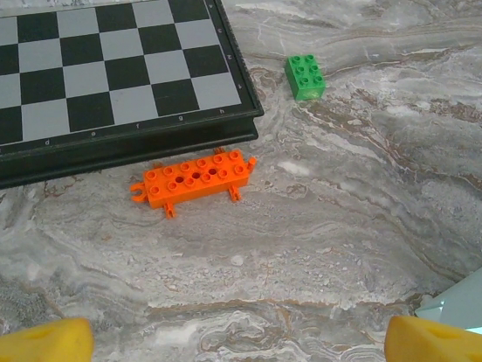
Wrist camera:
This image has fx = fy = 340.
> What does the small green brick at pixel (303, 73) measure across in centimetres?
My estimate is 3.6 centimetres.
> For the black-and-white checkerboard and the small green brick at pixel (303, 73), whose distance to the camera is larger?
The small green brick is the more distant one.
> What would the small green brick at pixel (303, 73) measure tip to tip in centimetres?
Probably 5.3 centimetres.
